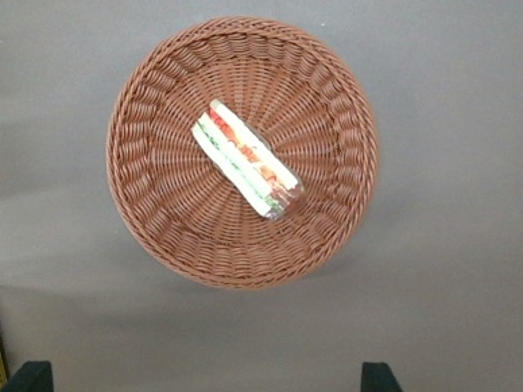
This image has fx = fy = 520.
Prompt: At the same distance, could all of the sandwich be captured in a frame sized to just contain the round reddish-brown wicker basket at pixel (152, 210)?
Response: Yes.

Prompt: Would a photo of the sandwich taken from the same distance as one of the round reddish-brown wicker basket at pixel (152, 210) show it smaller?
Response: Yes.

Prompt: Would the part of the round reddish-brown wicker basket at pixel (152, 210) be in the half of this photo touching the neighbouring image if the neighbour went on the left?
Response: Yes.

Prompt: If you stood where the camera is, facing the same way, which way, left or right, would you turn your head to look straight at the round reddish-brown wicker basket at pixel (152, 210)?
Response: Left.

